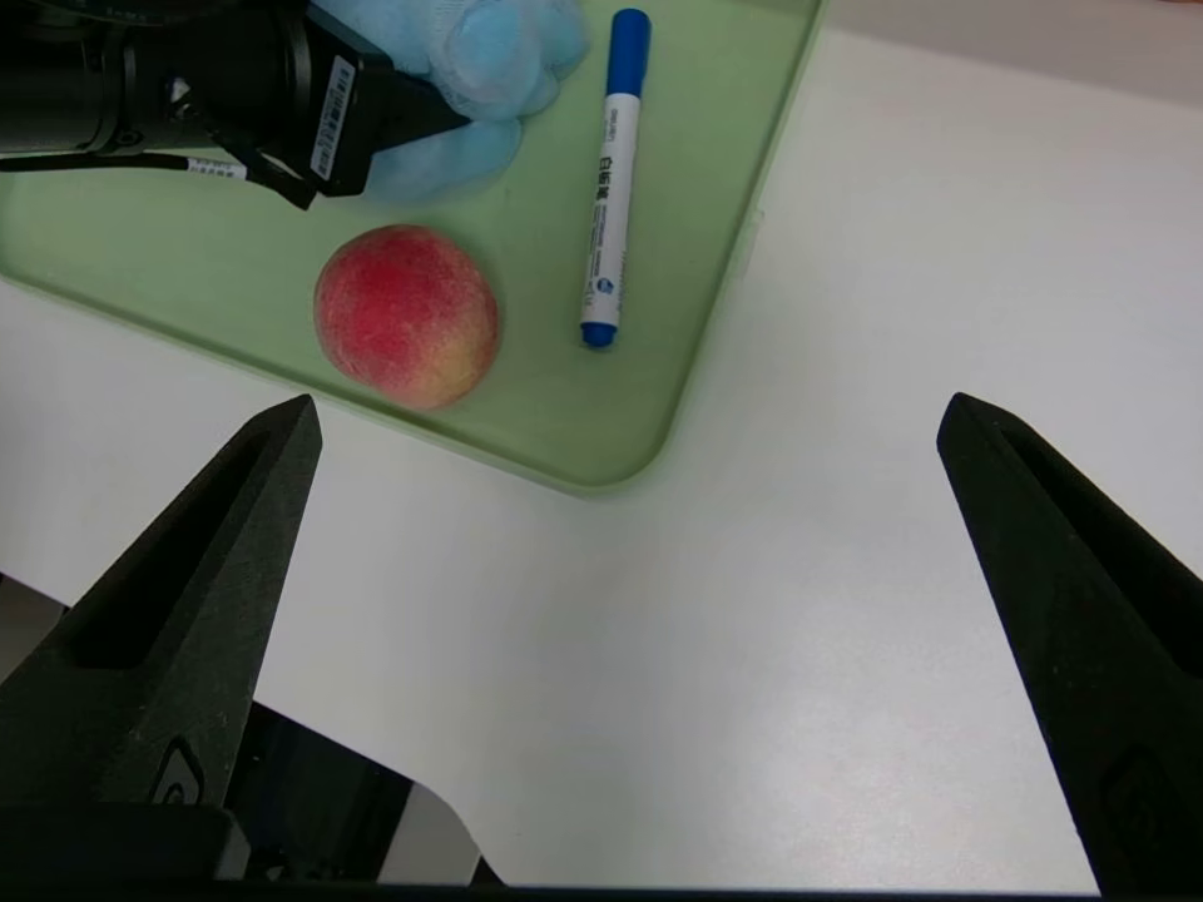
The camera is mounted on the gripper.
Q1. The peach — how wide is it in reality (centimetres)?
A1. 7.4 cm

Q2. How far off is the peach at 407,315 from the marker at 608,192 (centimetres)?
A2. 10.5 cm

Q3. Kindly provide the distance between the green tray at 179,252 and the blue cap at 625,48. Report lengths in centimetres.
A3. 23.8 cm

